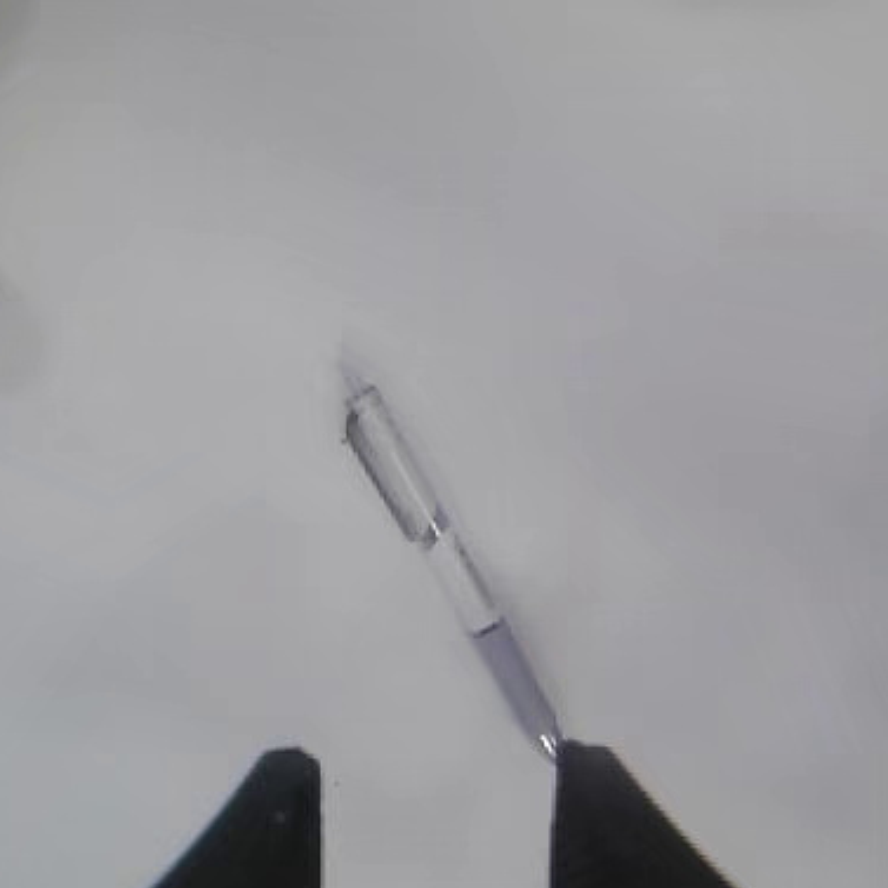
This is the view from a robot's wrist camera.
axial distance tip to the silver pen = 24.2 cm
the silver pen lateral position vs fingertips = Left by 1.7 cm
